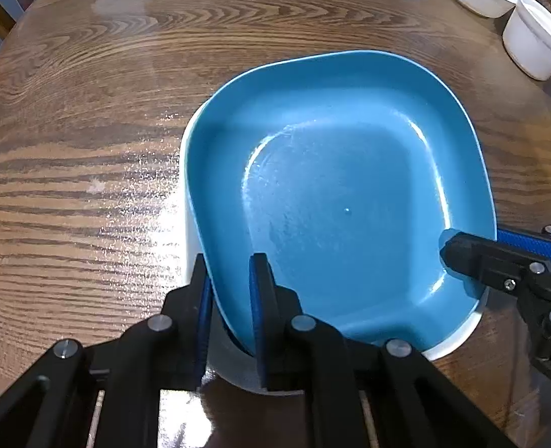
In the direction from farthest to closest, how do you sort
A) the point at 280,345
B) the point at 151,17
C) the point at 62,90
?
1. the point at 151,17
2. the point at 62,90
3. the point at 280,345

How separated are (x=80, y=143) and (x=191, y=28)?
0.122 m

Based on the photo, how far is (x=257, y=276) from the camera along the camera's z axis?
103mm

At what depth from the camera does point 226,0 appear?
0.681 ft

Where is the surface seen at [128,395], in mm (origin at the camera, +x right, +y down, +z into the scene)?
(-29, 37, 53)

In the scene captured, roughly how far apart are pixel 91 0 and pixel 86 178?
213 mm

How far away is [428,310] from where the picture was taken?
125mm

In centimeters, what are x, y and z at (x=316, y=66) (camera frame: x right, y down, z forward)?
(2.0, -7.0, 12.6)

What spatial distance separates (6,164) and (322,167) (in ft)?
0.688

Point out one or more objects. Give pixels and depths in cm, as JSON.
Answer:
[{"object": "white dish", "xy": [189, 210], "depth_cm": 11.0}, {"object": "square blue plate", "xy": [340, 184], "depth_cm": 13.9}, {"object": "round wooden table", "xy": [83, 84], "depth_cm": 17.5}]

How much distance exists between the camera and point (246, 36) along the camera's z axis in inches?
7.67

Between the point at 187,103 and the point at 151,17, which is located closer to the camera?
the point at 187,103

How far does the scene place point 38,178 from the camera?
0.153m

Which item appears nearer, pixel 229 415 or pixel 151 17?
pixel 229 415

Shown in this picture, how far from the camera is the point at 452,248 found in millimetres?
124

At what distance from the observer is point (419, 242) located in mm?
138

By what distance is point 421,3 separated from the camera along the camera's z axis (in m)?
0.230

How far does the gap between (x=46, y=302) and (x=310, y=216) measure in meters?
0.149
